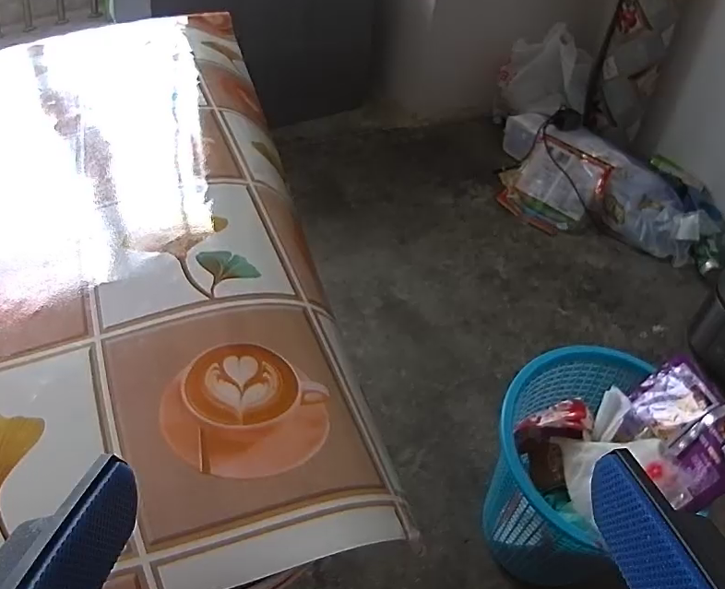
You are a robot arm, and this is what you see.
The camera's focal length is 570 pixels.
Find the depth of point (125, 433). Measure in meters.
approximately 0.183 meters

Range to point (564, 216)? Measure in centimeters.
approximately 112.8 centimeters

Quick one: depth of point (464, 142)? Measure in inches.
approximately 53.0 inches

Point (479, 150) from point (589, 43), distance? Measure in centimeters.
approximately 51.5 centimeters

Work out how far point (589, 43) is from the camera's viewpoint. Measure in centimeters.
approximately 139.8 centimeters

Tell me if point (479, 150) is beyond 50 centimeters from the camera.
yes

